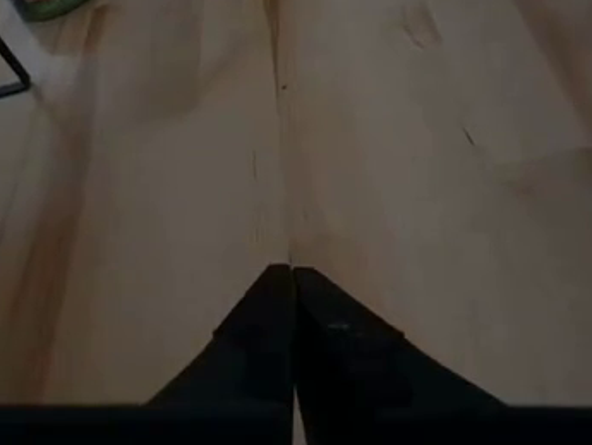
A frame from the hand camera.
I need the actual distance from pixel (431, 384) to pixel (508, 93), not the on-screen one. In centimeters, please. A rough figure will do.
roughly 23 cm

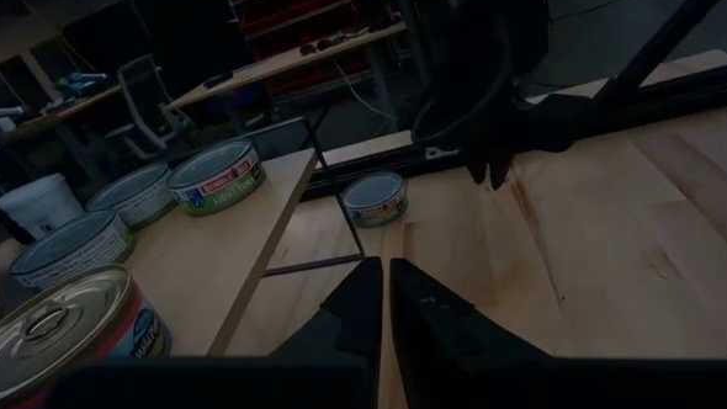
I need the actual distance from pixel (573, 269) to pixel (532, 253), not the on-screen one. In centimeters, please. A rough figure will do.
roughly 4 cm

